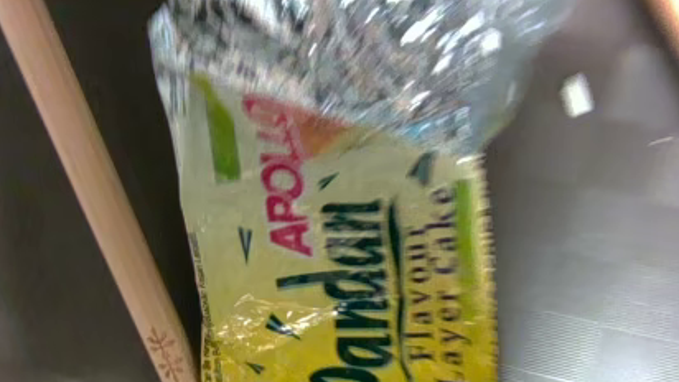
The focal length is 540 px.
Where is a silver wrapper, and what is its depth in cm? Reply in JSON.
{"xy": [384, 33], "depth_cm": 8.2}
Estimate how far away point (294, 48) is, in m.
0.08
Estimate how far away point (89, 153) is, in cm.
10.3
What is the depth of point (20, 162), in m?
0.11
